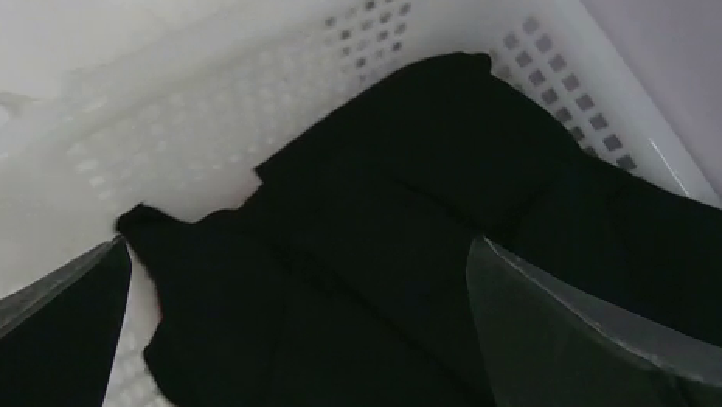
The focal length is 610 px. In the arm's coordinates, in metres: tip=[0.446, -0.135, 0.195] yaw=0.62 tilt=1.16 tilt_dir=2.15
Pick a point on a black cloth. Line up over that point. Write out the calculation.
Black cloth: pixel (314, 348)
Where the gripper would land: (268, 297)
Offset right in the image ≈ 0.019 m
Offset up in the image ≈ -0.021 m
Image right, in the arm's axes = (cos(yaw), sin(yaw)) = (cos(0.62), sin(0.62)) = (0.814, 0.581)
Image up, in the arm's axes = (-sin(yaw), cos(yaw)) = (-0.581, 0.814)
Move = offset right · image right + offset up · image up = 0.019 · (0.814, 0.581) + (-0.021) · (-0.581, 0.814) = (0.028, -0.006) m
New position = tip + move = (0.446, -0.135) + (0.028, -0.006) = (0.474, -0.141) m
Distance to move = √(0.028² + (-0.006)²) = 0.029 m
Already lined up (within 0.02 m)? 0.029 ≥ 0.02, so no
